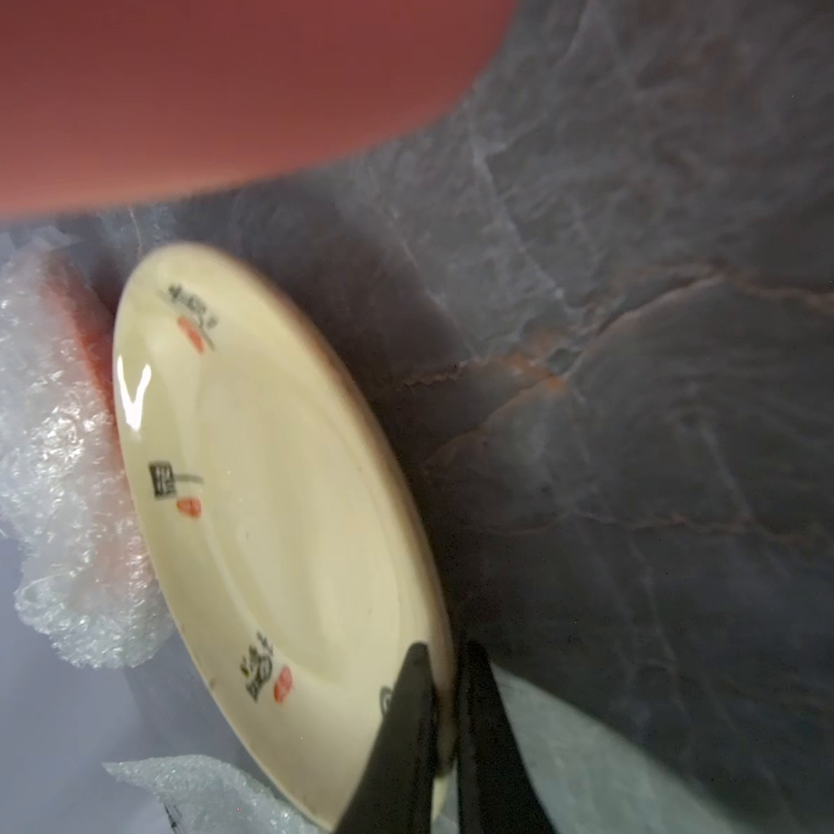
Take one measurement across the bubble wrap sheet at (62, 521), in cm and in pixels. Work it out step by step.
Actual size ≈ 17.5 cm
Edges: (10, 254), (91, 666)
Size in the image = √((91 - 10)² + (666 - 254)²) = 420 px
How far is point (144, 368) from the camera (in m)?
0.151
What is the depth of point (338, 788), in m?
0.132
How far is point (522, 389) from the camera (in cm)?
7.8
